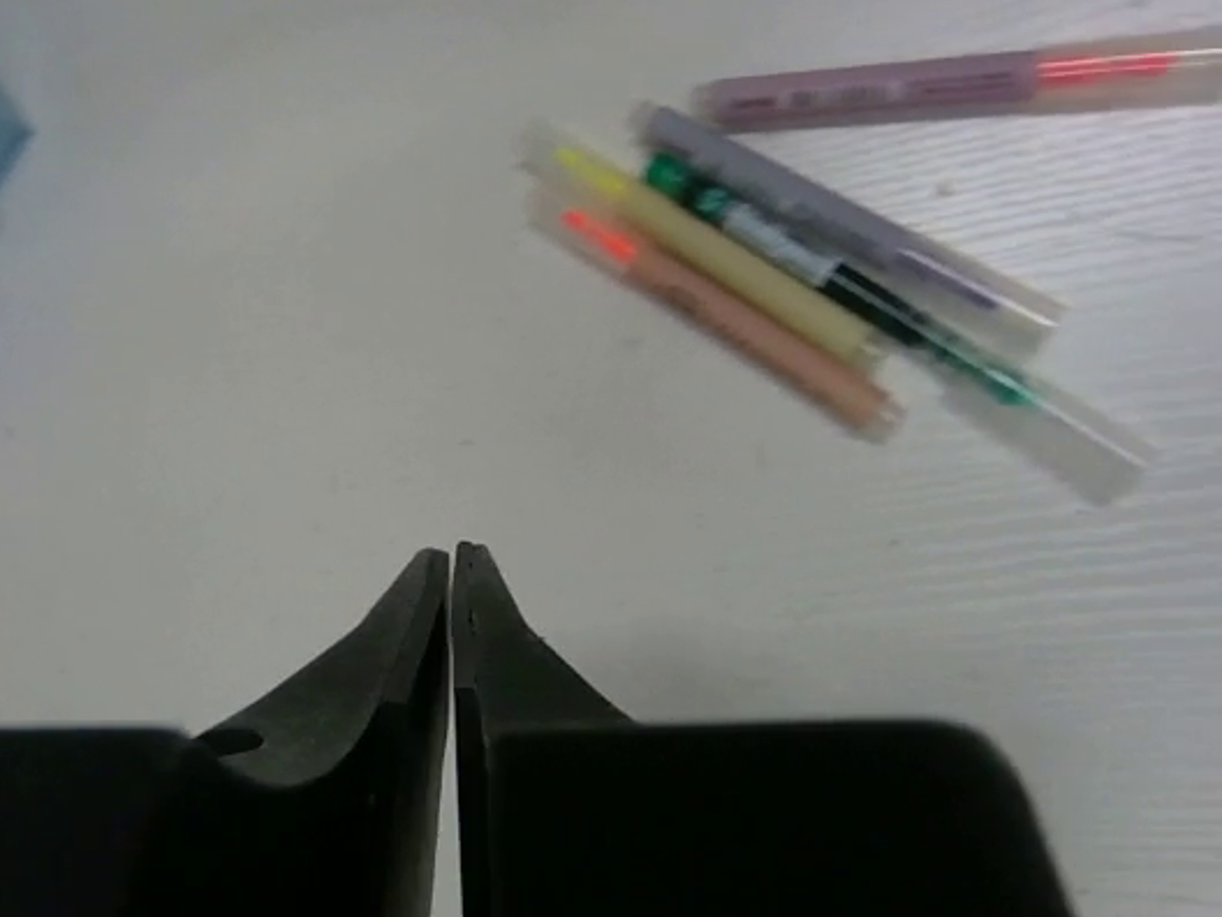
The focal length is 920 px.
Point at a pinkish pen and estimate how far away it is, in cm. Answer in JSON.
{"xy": [943, 86], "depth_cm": 21.7}
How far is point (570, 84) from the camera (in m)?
0.269
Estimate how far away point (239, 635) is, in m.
0.325
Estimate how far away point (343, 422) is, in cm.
30.5
